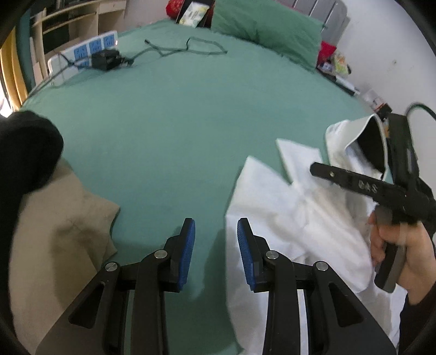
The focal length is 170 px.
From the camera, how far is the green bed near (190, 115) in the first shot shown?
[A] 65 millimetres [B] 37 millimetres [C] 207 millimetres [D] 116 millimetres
C
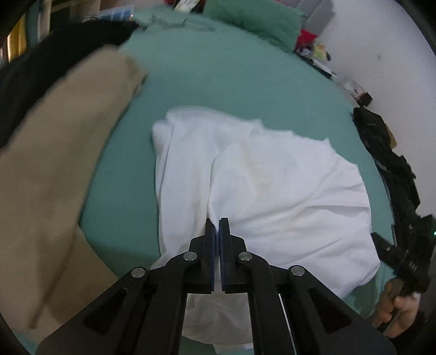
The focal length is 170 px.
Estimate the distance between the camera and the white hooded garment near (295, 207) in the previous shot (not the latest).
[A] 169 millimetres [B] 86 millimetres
A
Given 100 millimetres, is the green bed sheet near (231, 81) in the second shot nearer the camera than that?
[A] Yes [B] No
B
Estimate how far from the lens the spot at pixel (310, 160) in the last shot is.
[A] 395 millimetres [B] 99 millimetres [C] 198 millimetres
C
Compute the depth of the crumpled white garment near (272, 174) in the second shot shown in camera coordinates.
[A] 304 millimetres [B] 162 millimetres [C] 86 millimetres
B
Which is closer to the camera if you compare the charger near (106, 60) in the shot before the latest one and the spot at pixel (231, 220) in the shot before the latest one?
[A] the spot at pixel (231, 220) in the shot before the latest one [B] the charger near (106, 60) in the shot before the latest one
A
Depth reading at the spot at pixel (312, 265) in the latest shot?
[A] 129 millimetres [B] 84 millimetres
A
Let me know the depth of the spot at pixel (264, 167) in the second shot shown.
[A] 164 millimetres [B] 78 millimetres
A
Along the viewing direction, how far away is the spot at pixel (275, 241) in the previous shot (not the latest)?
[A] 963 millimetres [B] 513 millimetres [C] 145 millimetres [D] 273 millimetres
C
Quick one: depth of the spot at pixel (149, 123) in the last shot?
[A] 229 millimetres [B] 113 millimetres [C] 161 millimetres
C
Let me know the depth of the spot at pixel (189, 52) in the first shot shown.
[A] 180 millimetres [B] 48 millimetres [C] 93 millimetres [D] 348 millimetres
D
